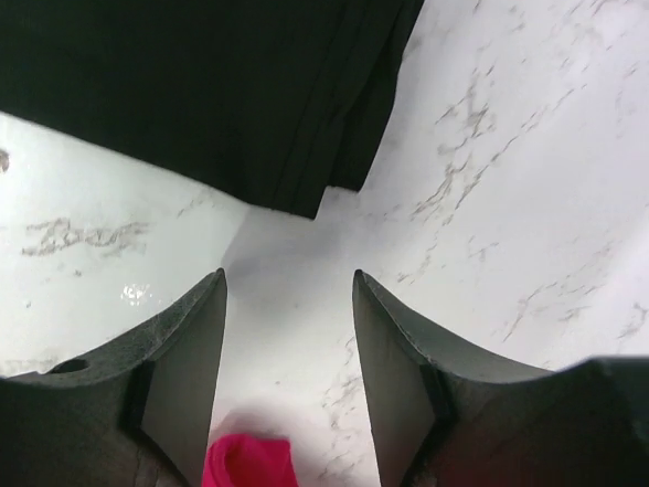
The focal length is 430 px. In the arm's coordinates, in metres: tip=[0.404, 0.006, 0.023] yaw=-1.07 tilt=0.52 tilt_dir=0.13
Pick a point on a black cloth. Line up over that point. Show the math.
Black cloth: at (241, 73)
Where the gripper would land: (281, 267)
Offset right in the picture ≈ -0.012 m
Offset up in the picture ≈ 0.068 m
Picture right, in the arm's axes = (cos(yaw), sin(yaw)) = (cos(-1.07), sin(-1.07)) = (0.480, -0.877)
Picture up, in the arm's axes = (-sin(yaw), cos(yaw)) = (0.877, 0.480)
Move = offset right * picture right + offset up * picture up = -0.012 * (0.480, -0.877) + 0.068 * (0.877, 0.480) = (0.054, 0.043) m
New position = tip + move = (0.404, 0.006) + (0.054, 0.043) = (0.458, 0.049) m
Distance to move = sqrt(0.054^2 + 0.043^2) = 0.069 m
Lined up to begin with (within 0.02 m)? 0.069 >= 0.02, so no
